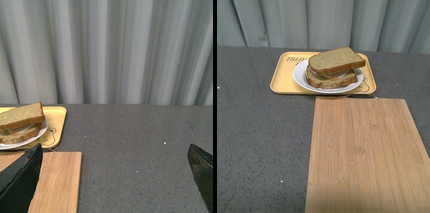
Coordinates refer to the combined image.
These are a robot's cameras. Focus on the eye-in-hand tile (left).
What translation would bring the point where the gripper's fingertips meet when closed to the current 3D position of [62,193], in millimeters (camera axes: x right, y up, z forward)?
(-91, -153, 250)

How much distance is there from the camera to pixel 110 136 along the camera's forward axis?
0.553m

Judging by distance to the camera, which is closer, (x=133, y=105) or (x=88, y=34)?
(x=88, y=34)

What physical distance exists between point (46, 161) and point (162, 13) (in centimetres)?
59.9

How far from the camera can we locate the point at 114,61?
0.691 meters

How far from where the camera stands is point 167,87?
2.376ft

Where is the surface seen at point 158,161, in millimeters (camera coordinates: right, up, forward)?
(135, -145, 468)

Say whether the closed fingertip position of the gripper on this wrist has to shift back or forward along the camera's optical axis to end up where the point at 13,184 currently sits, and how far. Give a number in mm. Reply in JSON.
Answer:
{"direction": "back", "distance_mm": 32}

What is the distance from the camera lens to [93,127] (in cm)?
59.6

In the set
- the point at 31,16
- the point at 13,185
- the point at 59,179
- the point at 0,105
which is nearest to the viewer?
the point at 13,185

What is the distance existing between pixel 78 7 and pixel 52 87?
30.4 cm

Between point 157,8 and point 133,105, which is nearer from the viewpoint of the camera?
point 157,8

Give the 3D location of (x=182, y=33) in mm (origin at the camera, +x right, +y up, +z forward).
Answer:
(259, 251, 617)

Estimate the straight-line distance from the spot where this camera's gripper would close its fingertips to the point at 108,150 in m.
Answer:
0.411

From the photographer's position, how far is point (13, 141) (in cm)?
47.0

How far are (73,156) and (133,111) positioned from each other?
0.332 metres

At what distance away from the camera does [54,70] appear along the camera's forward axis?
690 millimetres

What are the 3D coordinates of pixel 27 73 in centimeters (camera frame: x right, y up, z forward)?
(-29.9, 12.6, 65.6)

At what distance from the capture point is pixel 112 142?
1.733ft

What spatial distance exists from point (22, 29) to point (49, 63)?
0.141 meters

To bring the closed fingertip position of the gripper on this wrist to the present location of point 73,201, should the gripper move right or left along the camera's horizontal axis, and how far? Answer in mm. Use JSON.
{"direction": "left", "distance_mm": 67}

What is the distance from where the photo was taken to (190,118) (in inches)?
26.16

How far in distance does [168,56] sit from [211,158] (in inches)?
25.50

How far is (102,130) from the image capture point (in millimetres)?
581

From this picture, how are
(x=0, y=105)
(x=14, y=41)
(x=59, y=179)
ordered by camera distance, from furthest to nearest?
(x=0, y=105), (x=14, y=41), (x=59, y=179)

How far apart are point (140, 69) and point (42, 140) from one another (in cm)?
43.4
